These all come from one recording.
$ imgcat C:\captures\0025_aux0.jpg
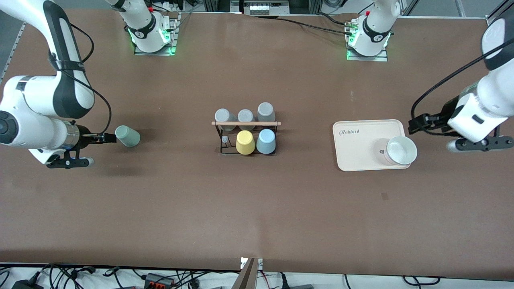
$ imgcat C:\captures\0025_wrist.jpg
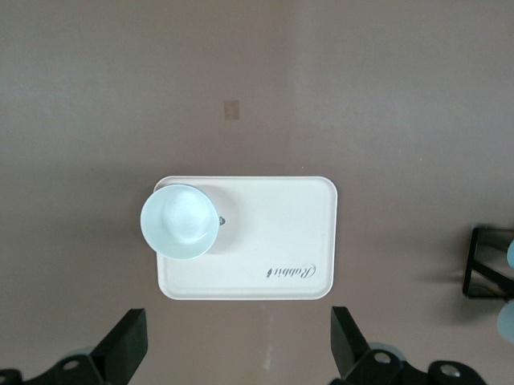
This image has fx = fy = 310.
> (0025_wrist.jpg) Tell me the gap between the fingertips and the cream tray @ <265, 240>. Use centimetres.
37.4
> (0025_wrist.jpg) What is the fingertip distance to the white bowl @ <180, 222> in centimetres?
36.8
